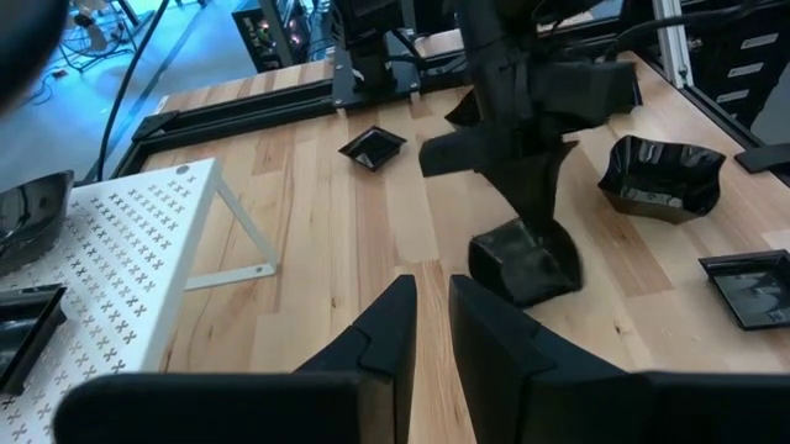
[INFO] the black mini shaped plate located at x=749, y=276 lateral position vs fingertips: right by 25.8 cm
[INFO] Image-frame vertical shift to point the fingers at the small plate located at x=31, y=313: down
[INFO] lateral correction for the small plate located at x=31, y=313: left
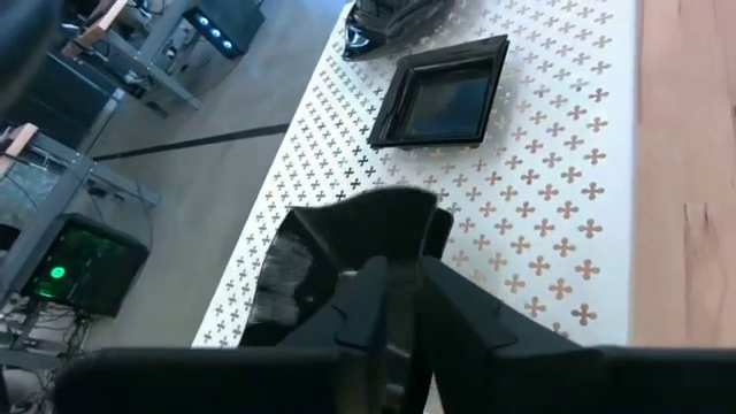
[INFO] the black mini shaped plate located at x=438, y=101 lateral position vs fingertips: right by 2.5 cm
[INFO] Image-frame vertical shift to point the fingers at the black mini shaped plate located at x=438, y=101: up
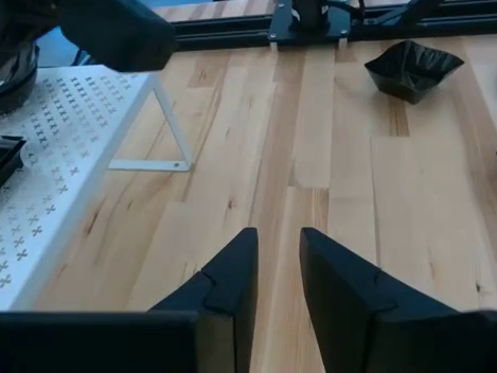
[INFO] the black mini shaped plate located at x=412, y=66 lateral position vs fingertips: right by 20.1 cm
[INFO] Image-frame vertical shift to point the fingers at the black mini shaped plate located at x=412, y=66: up
